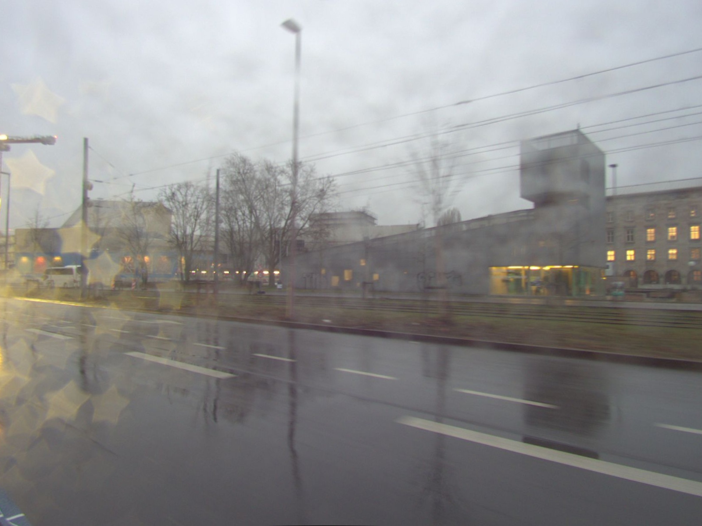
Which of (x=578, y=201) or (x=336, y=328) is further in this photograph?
(x=578, y=201)

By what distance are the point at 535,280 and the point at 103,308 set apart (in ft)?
109

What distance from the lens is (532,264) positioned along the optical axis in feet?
127

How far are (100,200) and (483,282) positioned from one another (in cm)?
3216

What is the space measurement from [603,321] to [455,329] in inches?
207

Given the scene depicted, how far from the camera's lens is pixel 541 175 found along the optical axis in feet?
126

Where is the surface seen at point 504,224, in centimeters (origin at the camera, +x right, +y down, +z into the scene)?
(1379, -342, 4036)

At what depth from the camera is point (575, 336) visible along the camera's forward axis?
9556 mm

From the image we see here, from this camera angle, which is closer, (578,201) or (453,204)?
(453,204)

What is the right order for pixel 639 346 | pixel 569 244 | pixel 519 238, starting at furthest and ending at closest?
pixel 519 238
pixel 569 244
pixel 639 346

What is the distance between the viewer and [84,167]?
26.7m

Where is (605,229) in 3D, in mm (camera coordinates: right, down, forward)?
(24108, -3066, 43074)

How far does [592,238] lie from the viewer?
129 feet

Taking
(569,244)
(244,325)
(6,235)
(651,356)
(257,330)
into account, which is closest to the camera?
(651,356)

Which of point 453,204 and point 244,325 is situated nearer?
point 453,204

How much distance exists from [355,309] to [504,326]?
7.56m

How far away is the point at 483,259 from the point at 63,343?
122ft

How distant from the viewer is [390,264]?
159ft

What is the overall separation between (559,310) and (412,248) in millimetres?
29584

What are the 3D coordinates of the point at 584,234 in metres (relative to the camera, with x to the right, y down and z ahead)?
(19.21, -2.26, 37.34)

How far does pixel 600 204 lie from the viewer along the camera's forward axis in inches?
1656

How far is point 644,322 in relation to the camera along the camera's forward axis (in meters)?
12.8

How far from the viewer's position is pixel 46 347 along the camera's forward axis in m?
8.79
